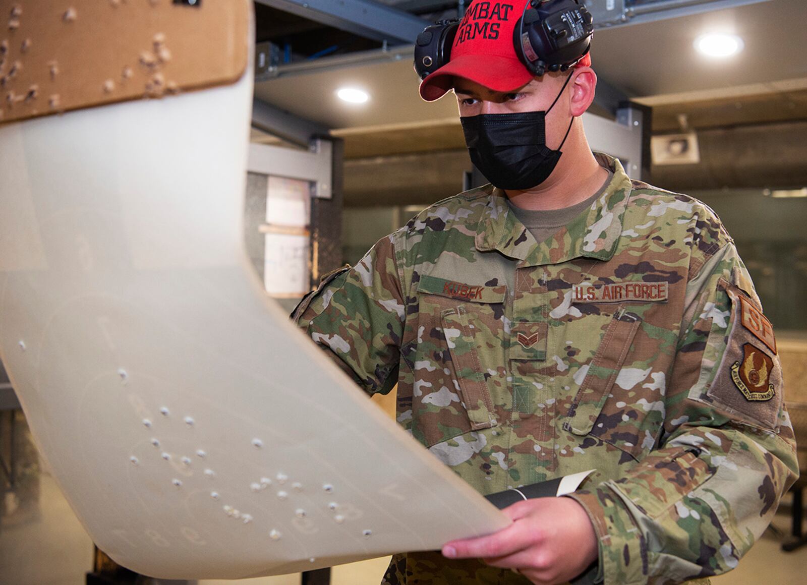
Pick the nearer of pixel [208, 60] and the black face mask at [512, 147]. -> Pixel [208, 60]
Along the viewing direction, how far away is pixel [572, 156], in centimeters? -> 156.6 centimeters
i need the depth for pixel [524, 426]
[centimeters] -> 148.9 centimeters
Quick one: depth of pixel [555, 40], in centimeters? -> 145.5 centimeters
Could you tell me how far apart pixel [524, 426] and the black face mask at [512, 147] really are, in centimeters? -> 37.3 centimeters
